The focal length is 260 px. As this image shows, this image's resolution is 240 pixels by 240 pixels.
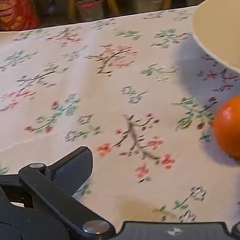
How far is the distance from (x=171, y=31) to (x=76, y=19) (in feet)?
3.315

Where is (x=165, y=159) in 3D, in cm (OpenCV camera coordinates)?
(3.0, 2.7, 17.3)

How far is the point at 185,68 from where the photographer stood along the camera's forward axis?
0.772 ft

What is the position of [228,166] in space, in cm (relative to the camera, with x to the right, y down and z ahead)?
(6.9, 3.1, 15.8)

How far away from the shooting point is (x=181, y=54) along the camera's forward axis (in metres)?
0.253

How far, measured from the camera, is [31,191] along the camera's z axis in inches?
3.42

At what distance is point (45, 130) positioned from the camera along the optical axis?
0.212m

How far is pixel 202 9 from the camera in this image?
0.768 ft

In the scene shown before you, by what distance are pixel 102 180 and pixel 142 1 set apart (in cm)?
108.5

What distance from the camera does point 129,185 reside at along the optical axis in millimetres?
164

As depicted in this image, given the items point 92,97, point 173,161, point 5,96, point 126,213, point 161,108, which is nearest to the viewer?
point 126,213

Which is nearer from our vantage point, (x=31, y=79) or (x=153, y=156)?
(x=153, y=156)

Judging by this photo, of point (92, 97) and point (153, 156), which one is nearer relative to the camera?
point (153, 156)

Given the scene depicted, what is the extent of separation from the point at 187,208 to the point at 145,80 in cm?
12.5

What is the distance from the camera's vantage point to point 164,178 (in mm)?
163

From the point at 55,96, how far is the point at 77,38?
119 millimetres

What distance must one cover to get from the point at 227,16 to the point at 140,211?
212 mm

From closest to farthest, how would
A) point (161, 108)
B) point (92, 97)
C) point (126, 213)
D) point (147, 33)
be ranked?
point (126, 213) < point (161, 108) < point (92, 97) < point (147, 33)

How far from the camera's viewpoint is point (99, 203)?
0.521ft

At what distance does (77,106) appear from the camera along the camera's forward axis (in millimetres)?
226

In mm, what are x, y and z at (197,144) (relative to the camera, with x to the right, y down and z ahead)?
(53, 17, 176)

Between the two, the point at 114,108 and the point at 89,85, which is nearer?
the point at 114,108
